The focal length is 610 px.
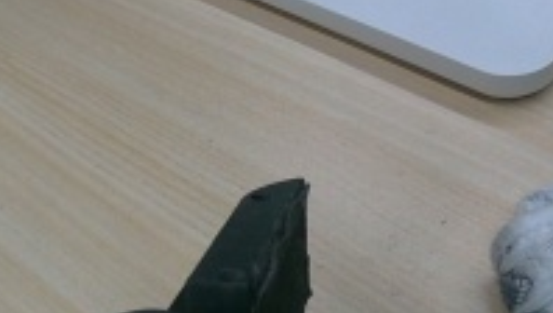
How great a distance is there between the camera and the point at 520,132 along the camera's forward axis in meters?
0.158

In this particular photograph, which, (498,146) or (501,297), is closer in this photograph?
(501,297)

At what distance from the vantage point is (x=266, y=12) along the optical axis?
0.707 ft

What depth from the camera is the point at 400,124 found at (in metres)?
0.169

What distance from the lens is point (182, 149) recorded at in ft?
0.594

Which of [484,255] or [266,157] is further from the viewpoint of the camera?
[266,157]

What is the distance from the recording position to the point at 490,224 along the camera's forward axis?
0.465 ft

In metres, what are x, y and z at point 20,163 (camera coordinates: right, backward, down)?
(-0.072, -0.191, 0.002)

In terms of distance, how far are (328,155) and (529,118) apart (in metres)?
0.057

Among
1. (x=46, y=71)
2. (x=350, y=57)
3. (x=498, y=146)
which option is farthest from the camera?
(x=46, y=71)

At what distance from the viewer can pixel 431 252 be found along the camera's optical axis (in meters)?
0.141

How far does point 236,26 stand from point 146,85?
3.6 centimetres

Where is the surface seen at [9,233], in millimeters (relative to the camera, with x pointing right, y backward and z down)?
(-68, -174, 21)

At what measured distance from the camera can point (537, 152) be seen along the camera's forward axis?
6.00 inches

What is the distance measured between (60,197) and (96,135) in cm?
2.3

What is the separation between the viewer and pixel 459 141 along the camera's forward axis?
161mm

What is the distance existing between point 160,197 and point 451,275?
0.264 ft

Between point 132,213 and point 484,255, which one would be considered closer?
point 484,255

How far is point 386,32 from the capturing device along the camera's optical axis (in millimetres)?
178

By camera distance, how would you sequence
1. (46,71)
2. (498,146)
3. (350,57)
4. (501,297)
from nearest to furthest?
(501,297) → (498,146) → (350,57) → (46,71)

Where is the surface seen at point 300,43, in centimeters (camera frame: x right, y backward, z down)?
(0.9, -20.2, -3.7)

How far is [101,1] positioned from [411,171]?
141mm

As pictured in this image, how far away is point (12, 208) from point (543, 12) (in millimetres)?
158
